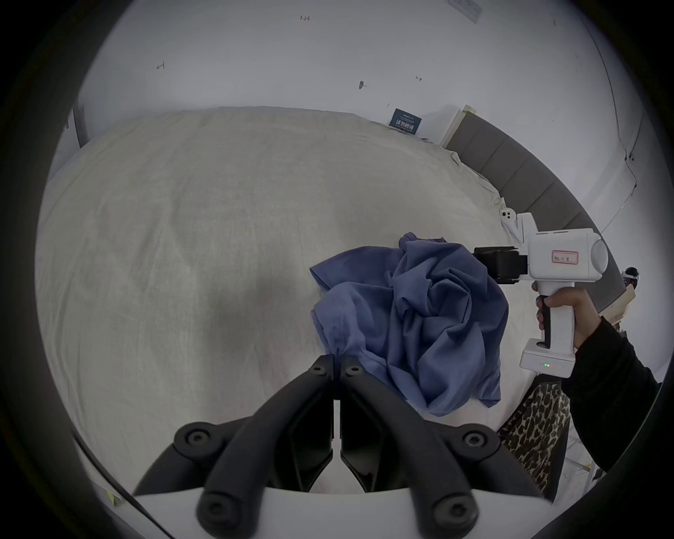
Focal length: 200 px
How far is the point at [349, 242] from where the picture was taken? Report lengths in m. 0.279 m or so.
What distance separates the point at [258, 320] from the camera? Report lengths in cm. Estimated at 18.8 cm.
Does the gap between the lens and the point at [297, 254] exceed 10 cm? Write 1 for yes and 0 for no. 1
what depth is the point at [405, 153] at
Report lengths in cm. About 56.9 cm.
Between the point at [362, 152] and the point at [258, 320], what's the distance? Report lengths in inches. My estimate is 19.3 in.
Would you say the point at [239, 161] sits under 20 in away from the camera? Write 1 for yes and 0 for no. 1
